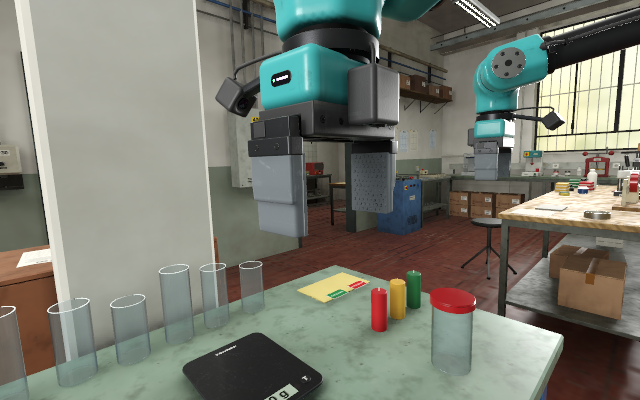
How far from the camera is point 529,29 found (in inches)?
221.62

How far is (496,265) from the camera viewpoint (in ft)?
11.514

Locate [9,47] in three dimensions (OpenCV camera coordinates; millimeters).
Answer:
(-2337, -1148, 2345)

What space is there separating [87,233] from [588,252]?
3.189 m

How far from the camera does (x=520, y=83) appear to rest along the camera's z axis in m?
0.536

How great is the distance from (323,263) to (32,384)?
3.271m

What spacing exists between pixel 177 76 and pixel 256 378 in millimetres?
685

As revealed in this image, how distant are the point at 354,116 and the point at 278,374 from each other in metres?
0.506

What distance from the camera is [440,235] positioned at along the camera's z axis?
4.918 m

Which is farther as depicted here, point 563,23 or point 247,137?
point 563,23

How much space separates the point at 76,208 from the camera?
0.639m

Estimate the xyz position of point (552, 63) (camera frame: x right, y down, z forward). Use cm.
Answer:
(38.2, -22.4, 51.2)

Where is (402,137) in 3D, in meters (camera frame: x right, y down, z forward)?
(1.609, -1.219, 6.075)

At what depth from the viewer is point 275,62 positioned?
19.7cm

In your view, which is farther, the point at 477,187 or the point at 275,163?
the point at 477,187

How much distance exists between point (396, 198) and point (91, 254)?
465.1cm

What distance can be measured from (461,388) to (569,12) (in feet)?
23.035

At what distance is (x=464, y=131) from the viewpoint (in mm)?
6834

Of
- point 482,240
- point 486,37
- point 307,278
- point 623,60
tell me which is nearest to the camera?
point 307,278

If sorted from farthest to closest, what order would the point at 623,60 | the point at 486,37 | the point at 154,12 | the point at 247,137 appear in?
the point at 486,37, the point at 623,60, the point at 247,137, the point at 154,12

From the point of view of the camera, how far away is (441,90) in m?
6.424

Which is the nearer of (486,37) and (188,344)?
(188,344)

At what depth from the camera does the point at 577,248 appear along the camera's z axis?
2569mm
